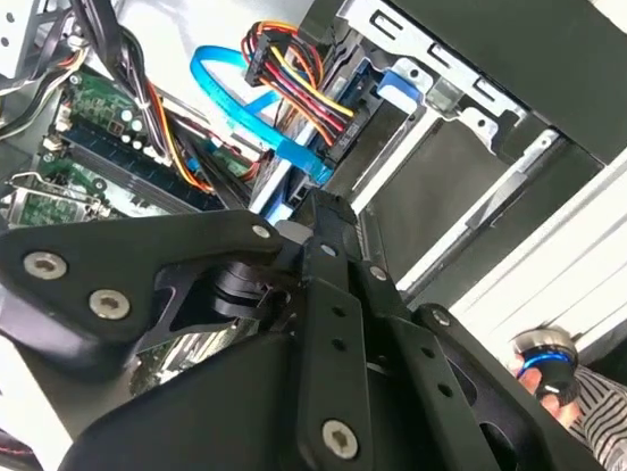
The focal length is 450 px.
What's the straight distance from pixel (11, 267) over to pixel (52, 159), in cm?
about 33.5 centimetres
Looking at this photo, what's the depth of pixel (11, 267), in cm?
about 6.7 centimetres
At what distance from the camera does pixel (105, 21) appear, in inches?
about 8.1 inches
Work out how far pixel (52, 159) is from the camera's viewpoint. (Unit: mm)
about 352 millimetres
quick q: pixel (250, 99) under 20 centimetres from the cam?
nope
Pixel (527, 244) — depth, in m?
about 0.406 metres
